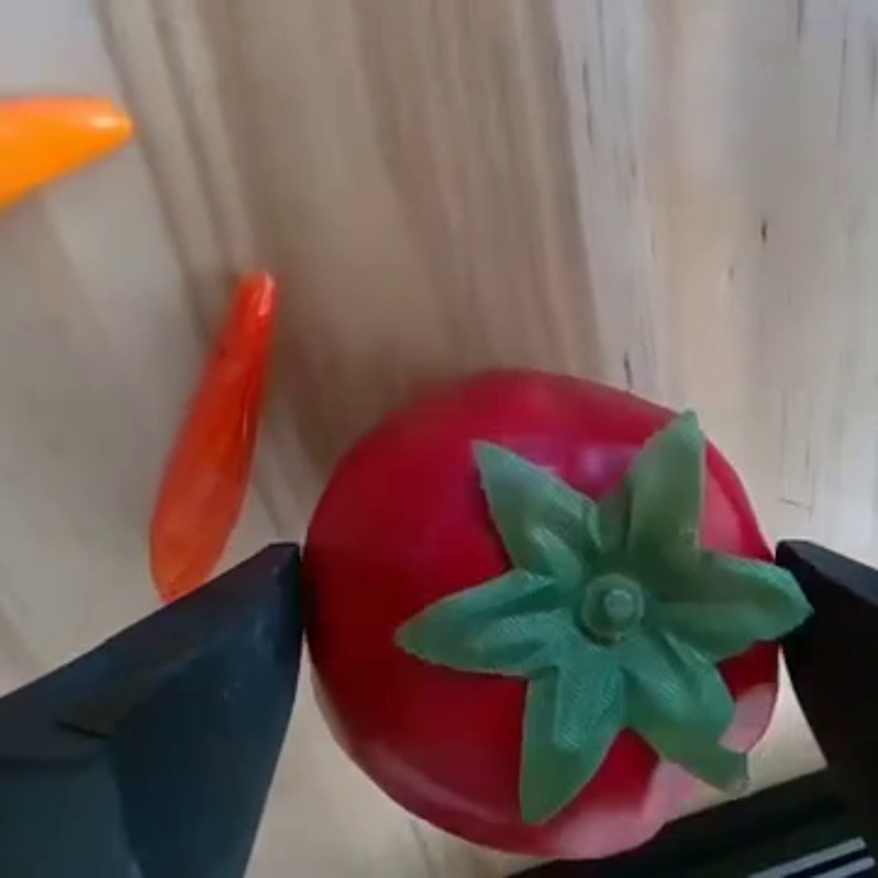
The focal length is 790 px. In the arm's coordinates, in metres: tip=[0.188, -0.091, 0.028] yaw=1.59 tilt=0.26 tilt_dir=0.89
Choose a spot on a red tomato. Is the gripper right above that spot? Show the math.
Red tomato: pixel (535, 608)
Where the gripper would land: (554, 577)
Error right in the picture ≈ -0.008 m
Error up in the picture ≈ 0.014 m (as if seen from straight overhead; perspective puts the point's pixel below the landing spot)
Picture right, in the arm's axes = (cos(yaw), sin(yaw)) = (cos(1.59), sin(1.59)) = (-0.019, 1.000)
Picture up, in the arm's axes = (-sin(yaw), cos(yaw)) = (-1.000, -0.019)
Move = error right × picture right + error up × picture up = -0.008 × (-0.019, 1.000) + 0.014 × (-1.000, -0.019) = (-0.014, -0.008) m
New position = tip + move = (0.188, -0.091) + (-0.014, -0.008) = (0.174, -0.099) m
Distance to move = √((-0.014)² + (-0.008)²) = 0.016 m
Lined up (within 0.02 m)? 0.016 < 0.02, so yes
